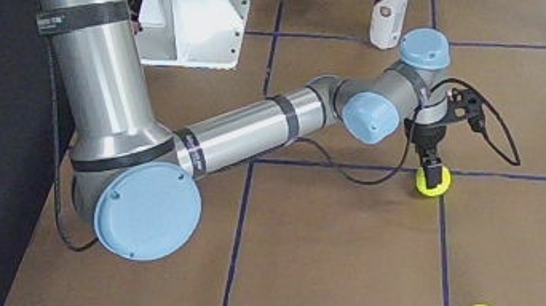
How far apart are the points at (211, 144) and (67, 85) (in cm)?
25.3
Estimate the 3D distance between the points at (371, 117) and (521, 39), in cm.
78.6
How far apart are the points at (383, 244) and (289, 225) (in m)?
0.19
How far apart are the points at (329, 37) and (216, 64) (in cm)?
29.2
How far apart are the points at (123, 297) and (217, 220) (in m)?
0.23
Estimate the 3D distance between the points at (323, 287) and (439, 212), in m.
0.28
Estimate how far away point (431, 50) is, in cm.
89.9
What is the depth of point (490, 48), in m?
1.45
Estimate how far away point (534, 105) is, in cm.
135.1
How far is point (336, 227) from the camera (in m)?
1.16
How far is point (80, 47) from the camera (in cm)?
60.7
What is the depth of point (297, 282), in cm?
109.2
